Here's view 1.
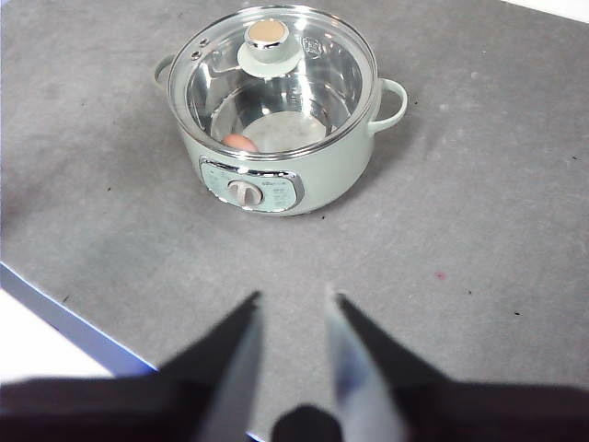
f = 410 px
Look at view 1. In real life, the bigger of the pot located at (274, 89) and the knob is the pot.
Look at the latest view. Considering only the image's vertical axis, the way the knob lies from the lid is down.
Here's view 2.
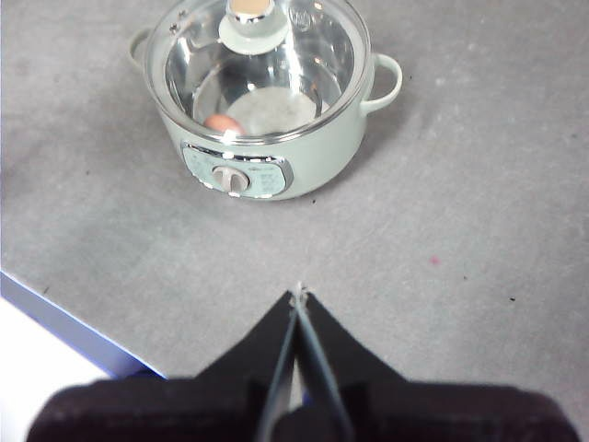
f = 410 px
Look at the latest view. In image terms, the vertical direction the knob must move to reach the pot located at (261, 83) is up.
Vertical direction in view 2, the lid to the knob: down.
